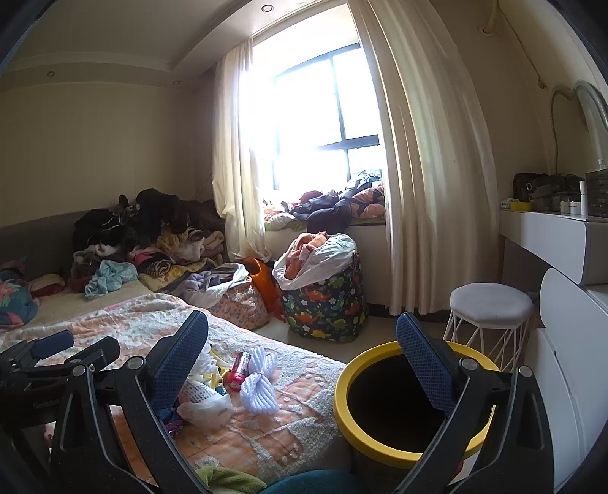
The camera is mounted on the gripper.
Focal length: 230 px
Query: What's the z-distance of the surface at (374, 411) from the camera? Use feet.
Result: 1.1 feet
Query: How far from the surface at (371, 225) is the yellow-rimmed bin at (343, 379)? Use feet.
Result: 4.1 feet
Query: distance from the surface at (289, 318) to the surface at (374, 411)? Use feet.
Result: 3.6 feet
Query: Who's closer to the camera, the surface at (429, 216) or the yellow-rimmed bin at (343, 379)?
Result: The yellow-rimmed bin at (343, 379)
